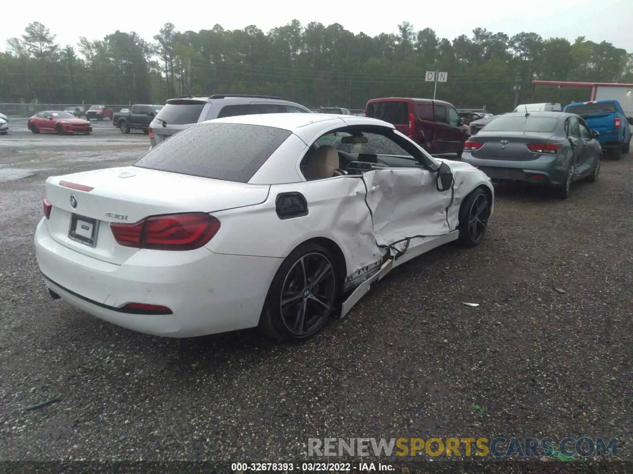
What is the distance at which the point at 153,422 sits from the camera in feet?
7.95

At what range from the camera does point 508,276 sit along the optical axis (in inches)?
175

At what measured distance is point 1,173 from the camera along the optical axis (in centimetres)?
1048

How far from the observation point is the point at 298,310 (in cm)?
314

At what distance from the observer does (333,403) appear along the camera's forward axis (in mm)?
2582

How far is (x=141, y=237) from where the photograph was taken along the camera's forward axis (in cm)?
252

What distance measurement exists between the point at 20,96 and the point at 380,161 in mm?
69781

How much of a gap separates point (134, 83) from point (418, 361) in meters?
75.6

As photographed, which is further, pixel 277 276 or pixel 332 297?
pixel 332 297

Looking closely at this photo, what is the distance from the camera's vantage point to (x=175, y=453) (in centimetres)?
222

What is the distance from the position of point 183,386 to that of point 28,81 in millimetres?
72220

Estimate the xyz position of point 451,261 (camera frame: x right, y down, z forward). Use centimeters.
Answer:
(141, 26, 484)

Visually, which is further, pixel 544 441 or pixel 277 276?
pixel 277 276

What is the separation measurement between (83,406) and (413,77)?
76584 millimetres

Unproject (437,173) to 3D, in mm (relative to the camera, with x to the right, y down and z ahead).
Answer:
(1163, -614, 4461)

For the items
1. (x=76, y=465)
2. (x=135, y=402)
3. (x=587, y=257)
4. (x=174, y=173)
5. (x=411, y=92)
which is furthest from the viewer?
(x=411, y=92)

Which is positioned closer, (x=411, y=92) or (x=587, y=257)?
(x=587, y=257)

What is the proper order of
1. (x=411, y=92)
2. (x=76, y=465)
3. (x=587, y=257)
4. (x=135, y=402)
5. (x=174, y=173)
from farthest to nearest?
(x=411, y=92) > (x=587, y=257) > (x=174, y=173) > (x=135, y=402) > (x=76, y=465)

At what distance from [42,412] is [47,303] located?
4.83 ft

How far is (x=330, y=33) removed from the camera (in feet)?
259

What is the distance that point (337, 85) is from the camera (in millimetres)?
68250

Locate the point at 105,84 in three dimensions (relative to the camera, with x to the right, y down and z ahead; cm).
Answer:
(-3065, -2220, 6719)

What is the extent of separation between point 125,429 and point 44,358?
0.99m
